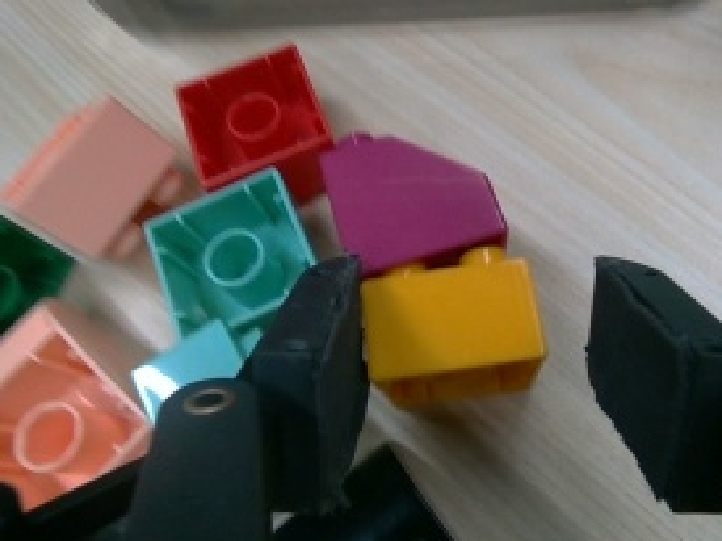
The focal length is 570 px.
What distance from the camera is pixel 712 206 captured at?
0.433 ft

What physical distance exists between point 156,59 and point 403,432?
0.137 metres

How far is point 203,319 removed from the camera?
4.99 inches

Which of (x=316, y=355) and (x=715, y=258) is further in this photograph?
(x=715, y=258)

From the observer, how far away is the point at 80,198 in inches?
5.15

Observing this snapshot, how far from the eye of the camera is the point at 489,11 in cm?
16.6

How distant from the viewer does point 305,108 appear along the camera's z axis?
14.5 centimetres

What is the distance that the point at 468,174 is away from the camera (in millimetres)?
112

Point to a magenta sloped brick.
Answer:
(410, 200)

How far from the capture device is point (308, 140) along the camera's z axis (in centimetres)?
13.0

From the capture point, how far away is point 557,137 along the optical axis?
14.7cm

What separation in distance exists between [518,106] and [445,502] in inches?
4.08

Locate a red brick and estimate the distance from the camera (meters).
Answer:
(253, 111), 0.144 meters

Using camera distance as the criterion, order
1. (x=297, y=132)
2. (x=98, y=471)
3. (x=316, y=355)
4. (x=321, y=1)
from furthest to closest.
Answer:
(x=321, y=1), (x=297, y=132), (x=98, y=471), (x=316, y=355)

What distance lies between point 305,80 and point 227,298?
55 mm

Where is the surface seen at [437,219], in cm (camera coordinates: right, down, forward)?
(1.5, -1.0, 11.0)

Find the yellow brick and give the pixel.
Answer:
[455, 329]

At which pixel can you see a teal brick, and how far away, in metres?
(229, 253), 0.131 metres

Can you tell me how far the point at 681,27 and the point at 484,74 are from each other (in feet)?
0.193

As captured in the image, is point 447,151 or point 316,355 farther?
point 447,151

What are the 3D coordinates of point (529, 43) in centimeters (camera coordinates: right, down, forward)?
(4.9, -6.6, 16.0)
